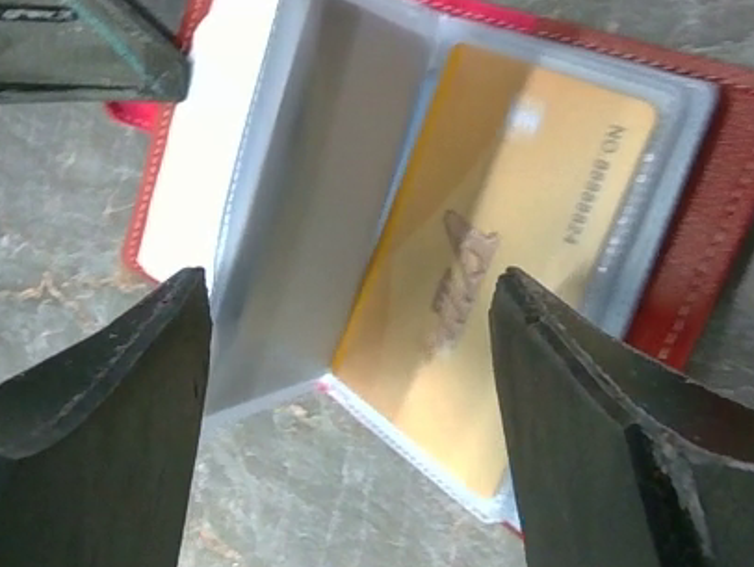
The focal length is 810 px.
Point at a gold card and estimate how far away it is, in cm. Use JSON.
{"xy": [522, 162], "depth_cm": 16.6}
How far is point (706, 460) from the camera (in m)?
0.062
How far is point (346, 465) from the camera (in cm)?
20.1
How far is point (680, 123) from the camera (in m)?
0.149
